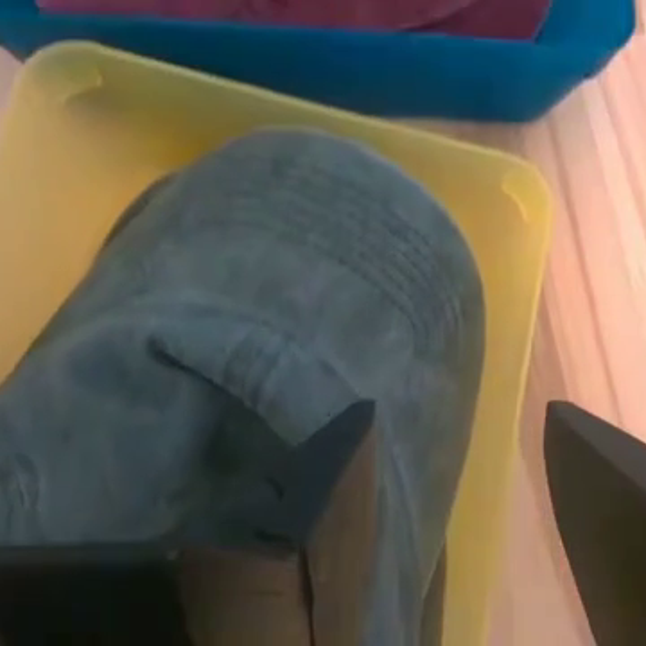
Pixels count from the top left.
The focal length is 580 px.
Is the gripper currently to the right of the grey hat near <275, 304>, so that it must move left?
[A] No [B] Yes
B
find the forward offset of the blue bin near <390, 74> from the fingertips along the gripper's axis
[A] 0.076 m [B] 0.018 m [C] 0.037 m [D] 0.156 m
D
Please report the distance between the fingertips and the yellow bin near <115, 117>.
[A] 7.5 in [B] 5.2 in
A
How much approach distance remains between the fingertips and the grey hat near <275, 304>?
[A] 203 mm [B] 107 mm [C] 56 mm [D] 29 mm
C
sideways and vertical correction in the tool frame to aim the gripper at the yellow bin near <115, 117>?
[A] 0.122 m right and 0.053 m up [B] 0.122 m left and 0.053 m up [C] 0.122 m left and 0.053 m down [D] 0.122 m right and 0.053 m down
B
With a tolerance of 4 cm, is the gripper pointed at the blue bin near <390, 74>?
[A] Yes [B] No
B
